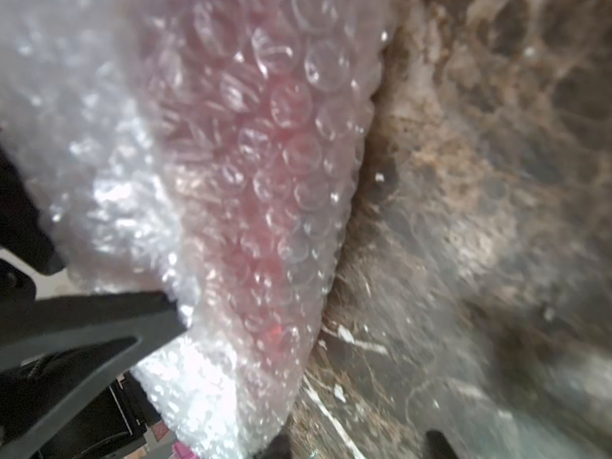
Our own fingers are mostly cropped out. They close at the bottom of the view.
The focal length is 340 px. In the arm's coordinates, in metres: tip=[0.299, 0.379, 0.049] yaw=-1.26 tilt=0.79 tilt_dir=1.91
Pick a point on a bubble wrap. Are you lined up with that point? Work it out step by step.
Bubble wrap: at (180, 79)
Going straight down, the gripper lands at: (430, 381)
Gap right in the picture ≈ -0.033 m
Gap up in the picture ≈ 0.086 m
Picture right, in the arm's axes = (cos(yaw), sin(yaw)) = (cos(-1.26), sin(-1.26)) = (0.306, -0.952)
Picture up, in the arm's axes = (-sin(yaw), cos(yaw)) = (0.952, 0.306)
Move = gap right · picture right + gap up · picture up = -0.033 · (0.306, -0.952) + 0.086 · (0.952, 0.306) = (0.072, 0.058) m
Target = tip + move = (0.299, 0.379) + (0.072, 0.058) = (0.371, 0.437) m
Distance to move = √(0.072² + 0.058²) = 0.092 m
Lined up (within 0.02 m)? 0.092 ≥ 0.02, so no
